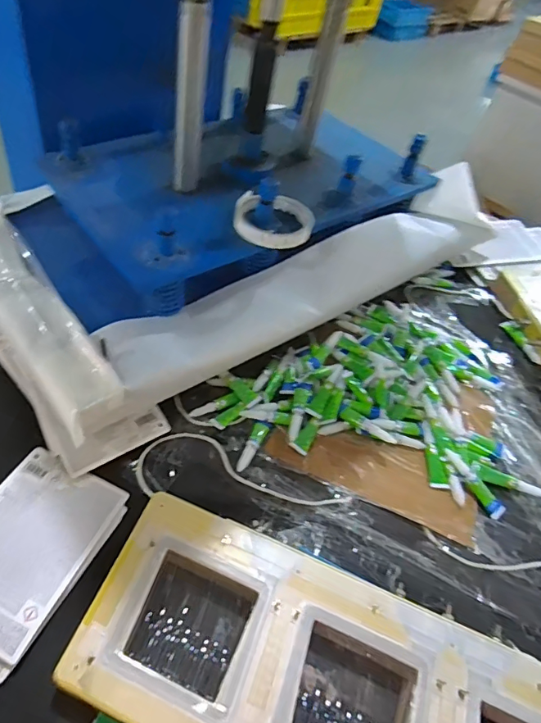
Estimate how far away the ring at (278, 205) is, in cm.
57.1
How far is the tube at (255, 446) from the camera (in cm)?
53.4
